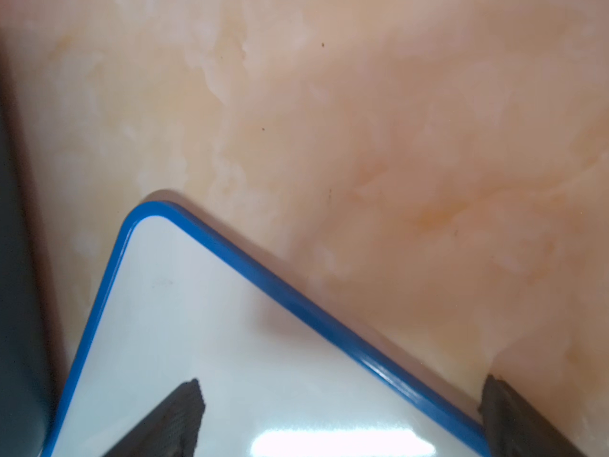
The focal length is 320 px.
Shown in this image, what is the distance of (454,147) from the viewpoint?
9.1 cm

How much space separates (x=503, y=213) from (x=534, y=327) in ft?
0.106

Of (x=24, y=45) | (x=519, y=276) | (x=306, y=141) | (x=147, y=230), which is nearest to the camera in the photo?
(x=519, y=276)

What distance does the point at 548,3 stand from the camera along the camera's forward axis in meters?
0.081

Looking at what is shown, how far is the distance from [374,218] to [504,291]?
4.4 cm

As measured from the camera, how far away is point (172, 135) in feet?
0.430

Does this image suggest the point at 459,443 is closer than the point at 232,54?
Yes

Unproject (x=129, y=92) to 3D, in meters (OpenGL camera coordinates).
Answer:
(-0.071, 0.052, -0.138)

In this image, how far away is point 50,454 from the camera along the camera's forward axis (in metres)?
0.172

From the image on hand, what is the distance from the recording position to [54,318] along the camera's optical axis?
166mm

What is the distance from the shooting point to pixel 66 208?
15.7 cm

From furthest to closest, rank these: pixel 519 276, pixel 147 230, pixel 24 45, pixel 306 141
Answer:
1. pixel 24 45
2. pixel 147 230
3. pixel 306 141
4. pixel 519 276

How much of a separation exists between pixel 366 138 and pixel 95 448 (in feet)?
0.585

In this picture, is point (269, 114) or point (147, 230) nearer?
point (269, 114)

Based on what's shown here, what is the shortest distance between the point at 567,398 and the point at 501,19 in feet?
0.337

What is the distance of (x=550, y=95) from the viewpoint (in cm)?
8.2

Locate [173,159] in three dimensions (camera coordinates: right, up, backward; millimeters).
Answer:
(-51, 25, -132)

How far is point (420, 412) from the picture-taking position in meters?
0.100

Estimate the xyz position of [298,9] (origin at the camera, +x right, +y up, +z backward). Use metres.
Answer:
(-0.002, 0.069, -0.107)

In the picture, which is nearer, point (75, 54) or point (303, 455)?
point (303, 455)

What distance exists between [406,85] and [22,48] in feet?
0.588

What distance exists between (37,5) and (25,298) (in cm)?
12.3

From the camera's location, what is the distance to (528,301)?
8.7cm
